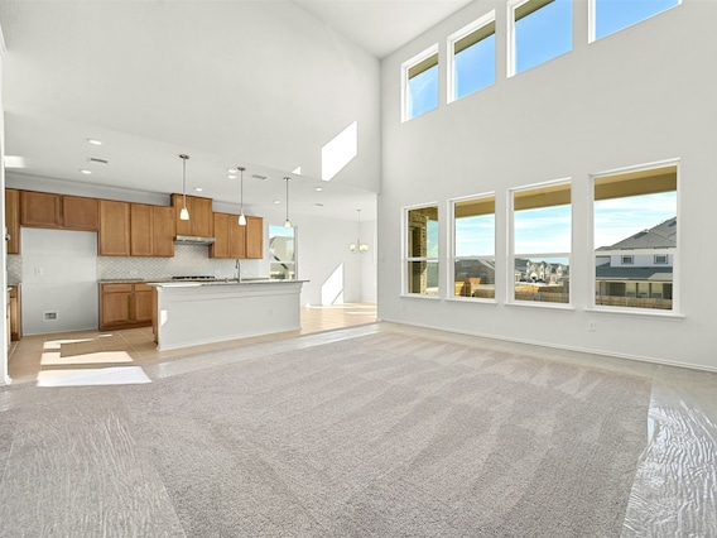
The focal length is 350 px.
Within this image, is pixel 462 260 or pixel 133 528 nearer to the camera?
pixel 133 528

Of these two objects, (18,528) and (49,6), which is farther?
(49,6)

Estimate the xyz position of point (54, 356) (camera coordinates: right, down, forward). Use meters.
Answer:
(-3.99, 1.15, 4.79)

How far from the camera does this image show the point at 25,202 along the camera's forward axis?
624 centimetres

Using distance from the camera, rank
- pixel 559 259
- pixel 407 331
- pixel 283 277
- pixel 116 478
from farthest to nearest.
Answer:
pixel 283 277, pixel 407 331, pixel 559 259, pixel 116 478

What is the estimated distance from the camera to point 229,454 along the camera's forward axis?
2.16 meters

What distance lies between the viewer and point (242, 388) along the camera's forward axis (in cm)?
335

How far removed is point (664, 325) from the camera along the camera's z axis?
154 inches

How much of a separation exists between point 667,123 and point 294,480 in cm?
523

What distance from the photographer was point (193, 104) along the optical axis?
4917 millimetres

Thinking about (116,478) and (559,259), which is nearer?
(116,478)

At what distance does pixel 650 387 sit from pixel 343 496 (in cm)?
320

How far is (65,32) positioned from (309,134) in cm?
323

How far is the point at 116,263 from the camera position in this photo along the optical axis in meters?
7.34

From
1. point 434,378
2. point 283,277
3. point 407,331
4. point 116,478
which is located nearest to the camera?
point 116,478

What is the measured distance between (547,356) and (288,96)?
559 centimetres

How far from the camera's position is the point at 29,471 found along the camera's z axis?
2040 millimetres

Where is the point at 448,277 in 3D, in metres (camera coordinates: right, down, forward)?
(1.68, 0.15, 6.35)

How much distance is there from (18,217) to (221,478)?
689cm

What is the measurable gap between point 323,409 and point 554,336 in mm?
3687

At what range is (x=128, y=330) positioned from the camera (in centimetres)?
691

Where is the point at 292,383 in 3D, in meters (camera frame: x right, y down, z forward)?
(-0.64, 1.13, 3.48)

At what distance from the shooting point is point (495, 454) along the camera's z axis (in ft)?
6.82
